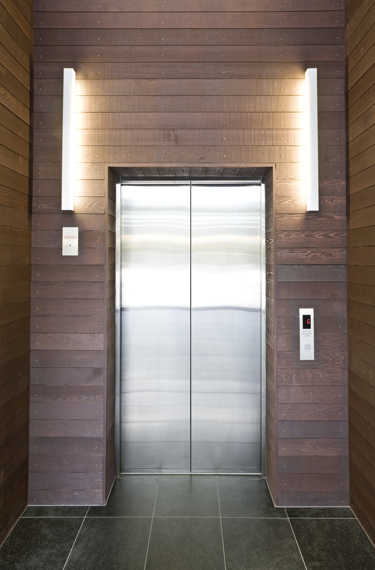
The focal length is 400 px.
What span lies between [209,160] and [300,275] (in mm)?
985

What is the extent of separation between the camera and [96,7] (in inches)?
105

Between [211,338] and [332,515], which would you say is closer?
[332,515]

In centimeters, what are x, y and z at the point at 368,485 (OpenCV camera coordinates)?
(107, 118, 234)

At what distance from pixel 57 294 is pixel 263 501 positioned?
1.97 metres

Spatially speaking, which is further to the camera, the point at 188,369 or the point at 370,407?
the point at 188,369

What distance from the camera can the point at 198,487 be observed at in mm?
2846

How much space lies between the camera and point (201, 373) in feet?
10.1

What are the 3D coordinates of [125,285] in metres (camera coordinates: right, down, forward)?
(-0.48, 0.00, 3.07)

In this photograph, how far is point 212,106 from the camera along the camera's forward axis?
268cm

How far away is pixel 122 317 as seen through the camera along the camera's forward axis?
3.07 m

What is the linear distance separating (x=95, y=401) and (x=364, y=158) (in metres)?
2.31

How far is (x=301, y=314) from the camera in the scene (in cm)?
264

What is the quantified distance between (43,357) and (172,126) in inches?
70.7

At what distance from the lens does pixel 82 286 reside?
106 inches

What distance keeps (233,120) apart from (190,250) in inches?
38.3

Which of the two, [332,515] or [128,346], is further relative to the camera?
[128,346]

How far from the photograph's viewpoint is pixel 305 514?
101 inches

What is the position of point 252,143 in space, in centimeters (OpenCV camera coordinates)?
(44, -95, 268)

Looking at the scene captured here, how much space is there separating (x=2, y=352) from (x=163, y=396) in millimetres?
1257

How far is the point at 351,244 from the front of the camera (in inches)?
102
